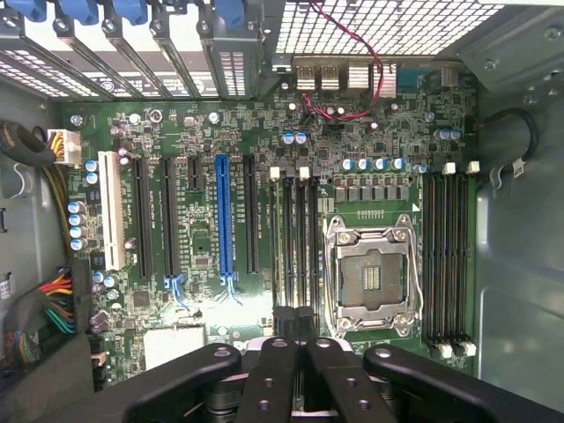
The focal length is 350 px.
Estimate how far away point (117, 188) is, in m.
0.254
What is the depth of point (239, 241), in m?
0.272
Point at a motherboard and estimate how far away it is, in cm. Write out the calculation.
Pixel: (222, 211)
Edges: (72, 244), (472, 215)
Size in pixels = √((472 - 72)² + (244 - 215)²) = 401 px
True size ≈ 31.4 cm
Depth = focal length × true size / size in pixels = 350 × 31.4 / 401 = 27.4 cm
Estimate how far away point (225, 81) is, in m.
0.220
